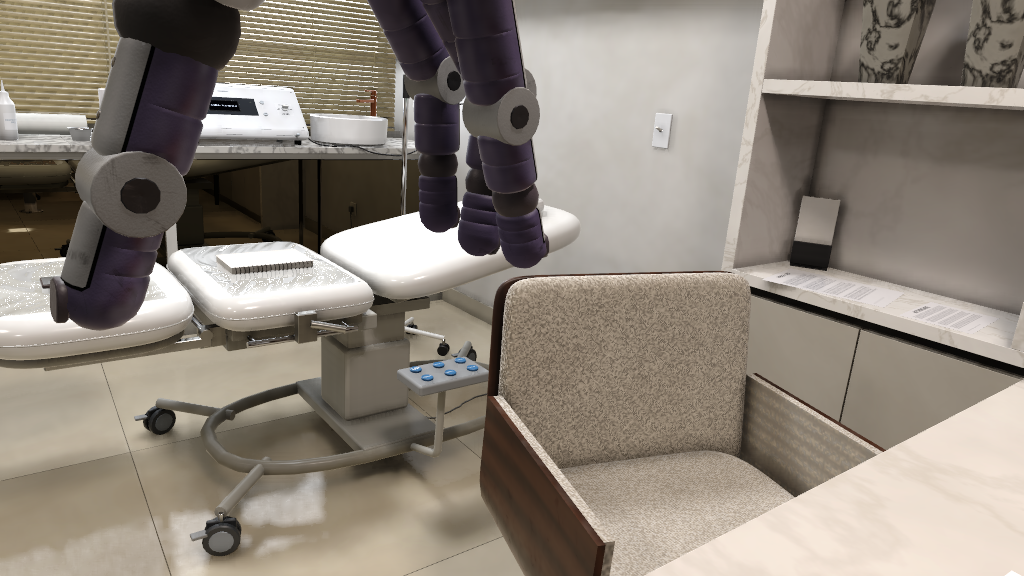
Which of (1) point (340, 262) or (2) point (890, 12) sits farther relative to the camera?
(1) point (340, 262)

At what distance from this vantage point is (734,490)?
1.282 metres

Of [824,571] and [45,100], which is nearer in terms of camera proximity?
[824,571]

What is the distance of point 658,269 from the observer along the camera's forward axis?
257.8 cm

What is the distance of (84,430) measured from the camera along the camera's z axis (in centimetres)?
221.2

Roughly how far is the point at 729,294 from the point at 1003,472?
2.032 feet

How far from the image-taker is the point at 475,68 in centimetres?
20.1

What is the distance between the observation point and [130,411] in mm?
2353

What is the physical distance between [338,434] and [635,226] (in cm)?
131.4

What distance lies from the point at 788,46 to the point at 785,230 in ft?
1.699

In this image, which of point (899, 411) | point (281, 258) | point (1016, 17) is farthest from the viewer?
point (281, 258)

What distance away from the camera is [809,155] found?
2014 mm

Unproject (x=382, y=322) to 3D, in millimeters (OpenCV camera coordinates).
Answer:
(-393, 105, 2119)

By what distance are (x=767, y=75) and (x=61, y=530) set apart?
2121 millimetres

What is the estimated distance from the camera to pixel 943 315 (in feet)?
5.319

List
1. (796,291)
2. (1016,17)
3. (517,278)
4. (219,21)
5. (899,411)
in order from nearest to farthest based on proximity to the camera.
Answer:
(219,21)
(517,278)
(1016,17)
(899,411)
(796,291)

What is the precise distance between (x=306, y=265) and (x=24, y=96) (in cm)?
186.7

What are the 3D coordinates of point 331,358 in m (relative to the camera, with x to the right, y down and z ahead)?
(-0.556, 0.217, 2.150)

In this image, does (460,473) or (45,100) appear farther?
(45,100)

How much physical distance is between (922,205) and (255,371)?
2335 mm

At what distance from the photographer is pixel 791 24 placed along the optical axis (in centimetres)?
180.4

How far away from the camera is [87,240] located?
0.481 feet

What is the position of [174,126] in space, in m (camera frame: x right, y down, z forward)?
(-0.071, -0.034, 0.147)
